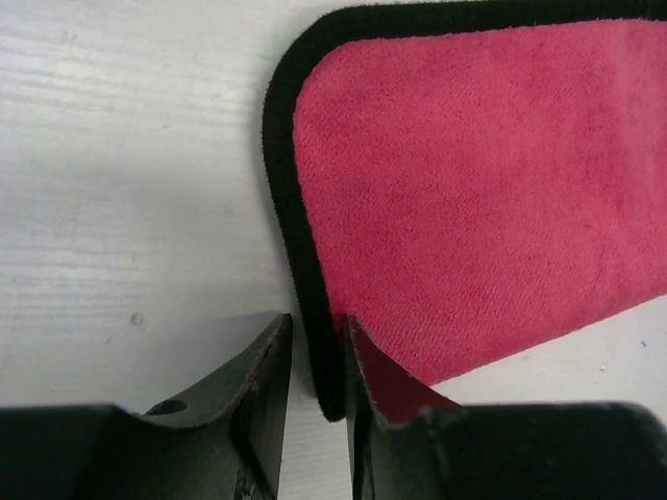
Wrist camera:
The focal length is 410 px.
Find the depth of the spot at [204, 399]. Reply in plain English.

The distance from the camera to the spot at [204, 399] is 76 mm.

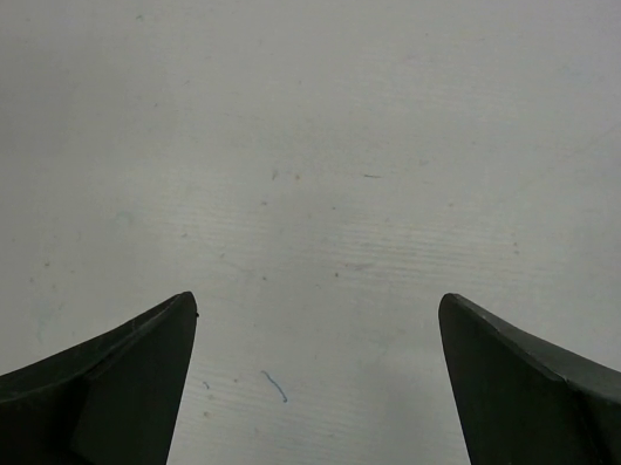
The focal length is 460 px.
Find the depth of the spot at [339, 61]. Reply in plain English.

The distance from the camera to the spot at [339, 61] is 310 mm.

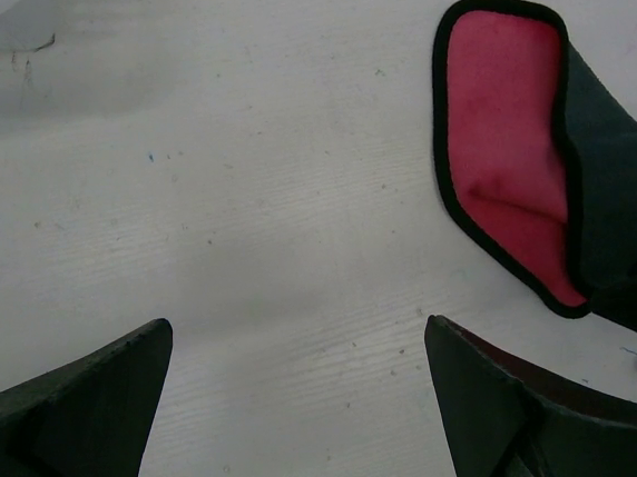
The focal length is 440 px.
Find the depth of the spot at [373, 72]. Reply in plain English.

The distance from the camera to the spot at [373, 72] is 293 mm.

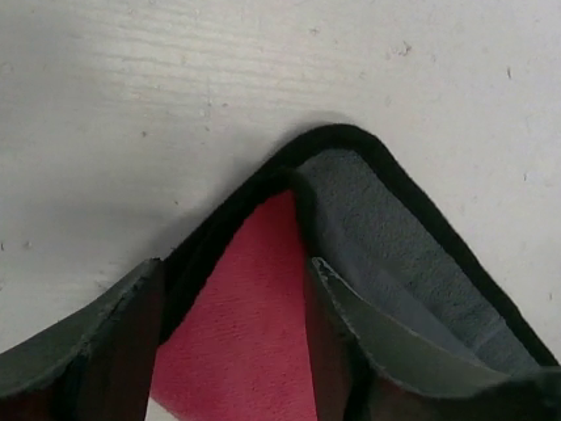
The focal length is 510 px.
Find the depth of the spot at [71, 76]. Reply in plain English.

The distance from the camera to the spot at [71, 76] is 163 mm.

